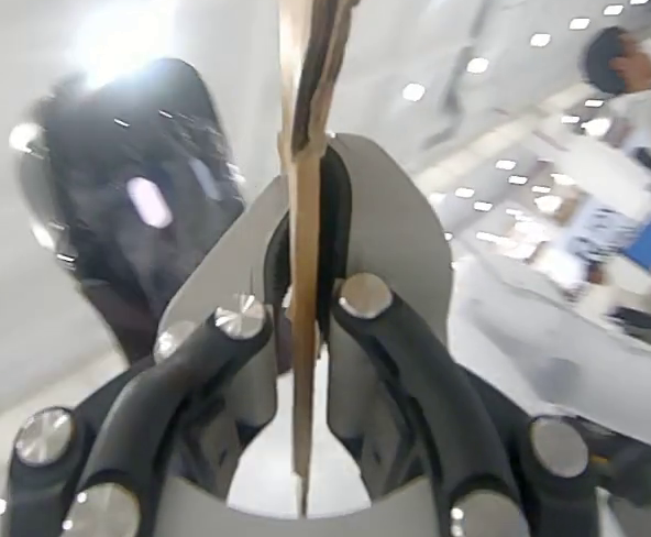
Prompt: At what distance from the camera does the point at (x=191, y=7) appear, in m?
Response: 3.641

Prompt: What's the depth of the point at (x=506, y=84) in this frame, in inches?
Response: 266.2

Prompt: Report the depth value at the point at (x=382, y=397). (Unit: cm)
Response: 8.5

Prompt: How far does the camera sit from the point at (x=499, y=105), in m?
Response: 6.954

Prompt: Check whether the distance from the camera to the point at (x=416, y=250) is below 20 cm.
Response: Yep.

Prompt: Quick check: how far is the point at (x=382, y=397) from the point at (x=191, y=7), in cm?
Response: 418.3

